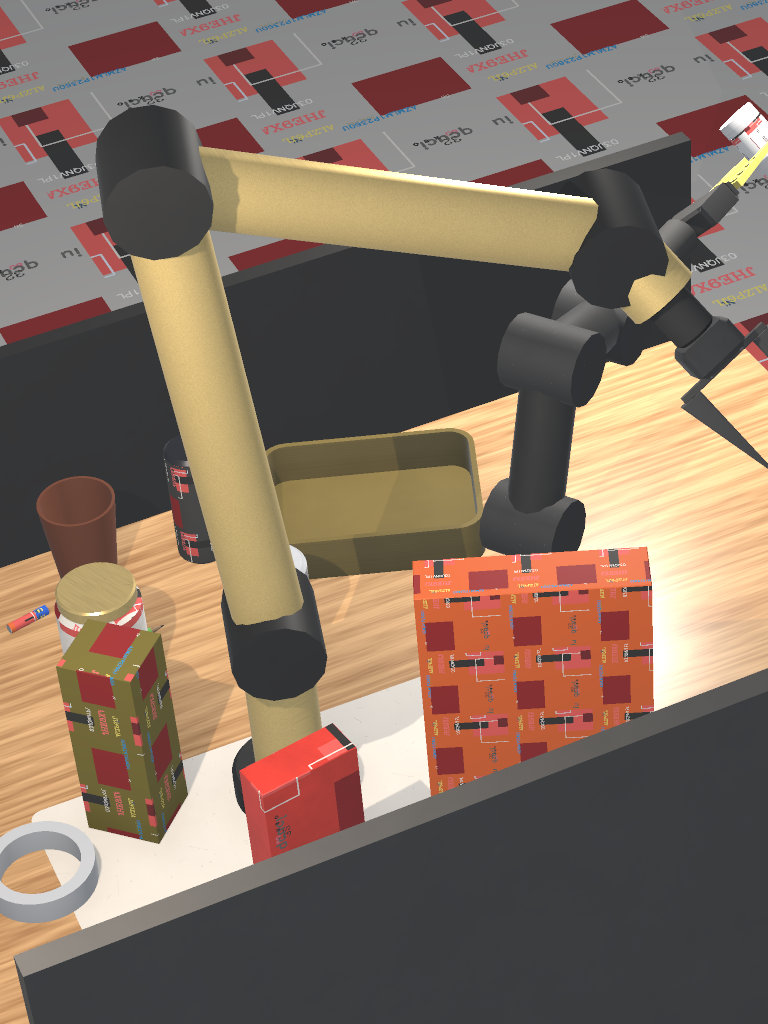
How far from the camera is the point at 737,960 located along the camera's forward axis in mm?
2046

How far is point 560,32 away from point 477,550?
2.31m

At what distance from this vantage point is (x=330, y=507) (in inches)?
110.49

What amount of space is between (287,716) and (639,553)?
0.36 meters

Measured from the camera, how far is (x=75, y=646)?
2.37 metres

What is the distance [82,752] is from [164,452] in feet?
1.28

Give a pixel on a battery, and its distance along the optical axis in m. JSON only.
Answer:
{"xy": [27, 619], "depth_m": 2.697}

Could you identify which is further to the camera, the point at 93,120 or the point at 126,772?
the point at 93,120

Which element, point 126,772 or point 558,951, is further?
point 126,772

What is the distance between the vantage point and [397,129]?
462.9cm

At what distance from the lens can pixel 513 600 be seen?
7.356 ft

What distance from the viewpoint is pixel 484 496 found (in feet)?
9.21

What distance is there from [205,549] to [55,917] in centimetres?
48.2

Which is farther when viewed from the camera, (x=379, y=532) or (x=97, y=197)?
(x=97, y=197)

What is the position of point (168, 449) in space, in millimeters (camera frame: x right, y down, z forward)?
(-213, -62, 2688)

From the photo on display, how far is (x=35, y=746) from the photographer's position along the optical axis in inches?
101.14

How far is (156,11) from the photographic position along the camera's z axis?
5007mm

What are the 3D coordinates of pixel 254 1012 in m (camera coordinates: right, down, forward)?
(-0.088, 0.340, 1.845)
